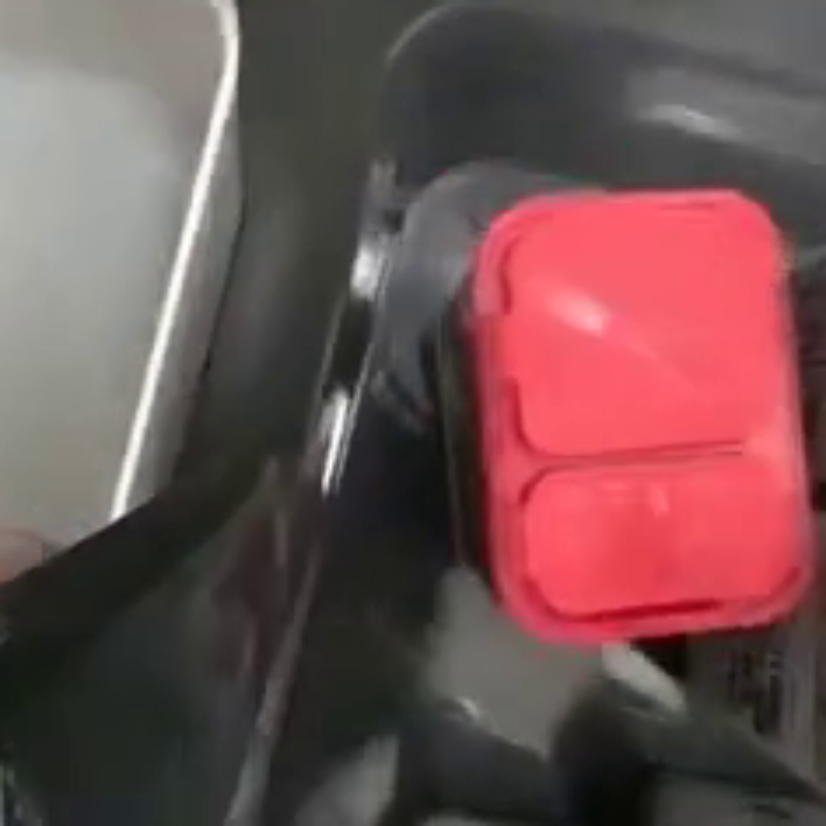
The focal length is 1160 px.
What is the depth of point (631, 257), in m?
0.17
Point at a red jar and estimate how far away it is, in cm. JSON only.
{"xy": [635, 404], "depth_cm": 16.5}
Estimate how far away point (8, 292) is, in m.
0.25
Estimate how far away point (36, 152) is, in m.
0.25
